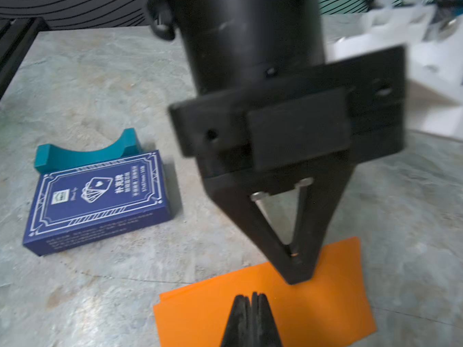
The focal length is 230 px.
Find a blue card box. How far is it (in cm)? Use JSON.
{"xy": [101, 199], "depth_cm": 17.2}
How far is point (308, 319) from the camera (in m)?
0.13
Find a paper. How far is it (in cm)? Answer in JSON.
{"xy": [321, 316], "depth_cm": 13.5}
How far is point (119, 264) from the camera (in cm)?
16.4
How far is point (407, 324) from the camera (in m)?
0.15
